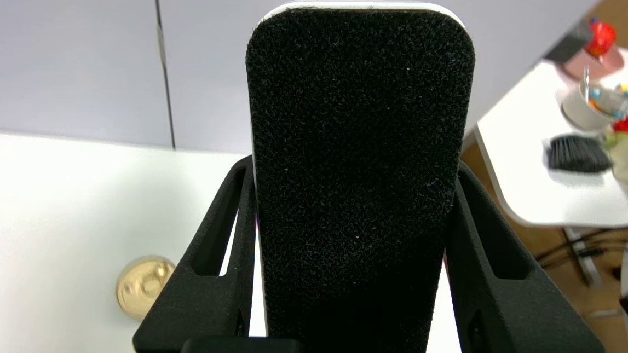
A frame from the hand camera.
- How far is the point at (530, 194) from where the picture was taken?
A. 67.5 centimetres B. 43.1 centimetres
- A.
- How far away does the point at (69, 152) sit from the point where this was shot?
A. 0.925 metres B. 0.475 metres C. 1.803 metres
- B.
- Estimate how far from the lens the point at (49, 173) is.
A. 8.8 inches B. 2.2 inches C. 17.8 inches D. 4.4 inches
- C.
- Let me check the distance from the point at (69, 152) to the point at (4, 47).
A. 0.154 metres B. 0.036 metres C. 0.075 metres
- A.
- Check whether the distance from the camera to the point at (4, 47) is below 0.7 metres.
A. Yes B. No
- A.
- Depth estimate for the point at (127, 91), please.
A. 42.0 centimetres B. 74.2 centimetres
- A.
